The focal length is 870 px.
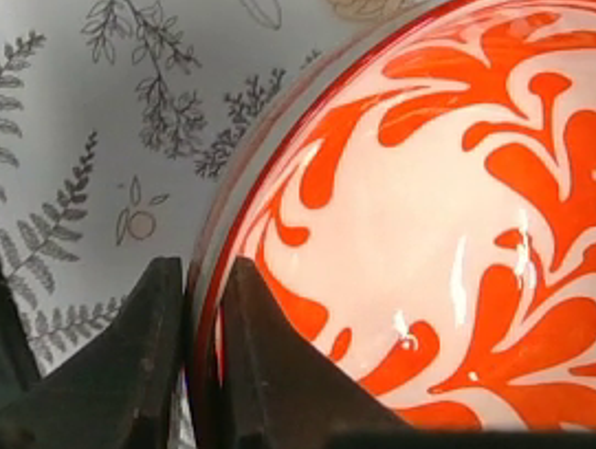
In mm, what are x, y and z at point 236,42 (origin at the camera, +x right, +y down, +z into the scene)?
(-16, -47, 223)

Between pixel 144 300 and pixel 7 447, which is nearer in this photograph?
pixel 7 447

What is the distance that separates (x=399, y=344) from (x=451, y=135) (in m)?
0.046

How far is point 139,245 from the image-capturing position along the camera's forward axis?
0.231 meters

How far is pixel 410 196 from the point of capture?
175mm

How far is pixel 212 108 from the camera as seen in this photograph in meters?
0.226

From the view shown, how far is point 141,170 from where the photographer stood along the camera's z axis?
225mm

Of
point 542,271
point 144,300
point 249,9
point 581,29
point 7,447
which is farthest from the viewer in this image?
point 249,9

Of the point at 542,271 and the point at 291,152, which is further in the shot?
the point at 542,271

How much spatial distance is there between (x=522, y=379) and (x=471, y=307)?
0.062ft

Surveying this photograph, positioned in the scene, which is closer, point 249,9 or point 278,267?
point 278,267

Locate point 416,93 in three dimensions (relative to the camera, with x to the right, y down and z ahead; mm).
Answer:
(22, -24, 162)

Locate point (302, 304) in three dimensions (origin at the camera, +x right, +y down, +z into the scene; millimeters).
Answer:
(0, 15, 171)

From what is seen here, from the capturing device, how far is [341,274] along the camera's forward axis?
17.5 cm

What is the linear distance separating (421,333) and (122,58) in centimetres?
10.0

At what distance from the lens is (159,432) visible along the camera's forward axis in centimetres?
7.7

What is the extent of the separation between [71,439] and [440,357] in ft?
0.417

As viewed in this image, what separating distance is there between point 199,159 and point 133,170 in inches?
0.70

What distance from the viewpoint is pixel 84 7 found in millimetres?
210

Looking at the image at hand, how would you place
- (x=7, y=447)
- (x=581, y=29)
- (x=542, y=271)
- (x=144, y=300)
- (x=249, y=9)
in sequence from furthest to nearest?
(x=249, y=9), (x=542, y=271), (x=581, y=29), (x=144, y=300), (x=7, y=447)

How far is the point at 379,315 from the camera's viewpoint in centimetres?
18.2

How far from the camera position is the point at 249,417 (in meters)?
0.083

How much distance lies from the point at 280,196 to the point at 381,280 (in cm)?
3.4
